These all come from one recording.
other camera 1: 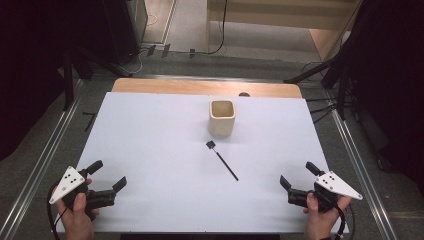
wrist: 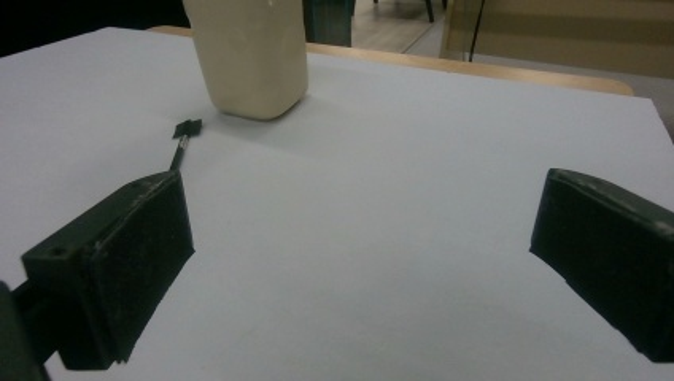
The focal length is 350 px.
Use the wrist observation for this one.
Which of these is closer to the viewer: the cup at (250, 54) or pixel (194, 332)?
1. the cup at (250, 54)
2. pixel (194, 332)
2

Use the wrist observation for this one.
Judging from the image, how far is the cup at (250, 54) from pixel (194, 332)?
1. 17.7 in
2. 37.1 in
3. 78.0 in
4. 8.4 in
4

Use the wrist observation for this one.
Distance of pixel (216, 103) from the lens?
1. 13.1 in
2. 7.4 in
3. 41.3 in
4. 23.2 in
1

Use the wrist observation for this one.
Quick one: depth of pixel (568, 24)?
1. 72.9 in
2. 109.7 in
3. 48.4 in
3

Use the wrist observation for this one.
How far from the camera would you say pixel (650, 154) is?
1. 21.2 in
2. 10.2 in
2

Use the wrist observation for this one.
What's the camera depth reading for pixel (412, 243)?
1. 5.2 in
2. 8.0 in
2

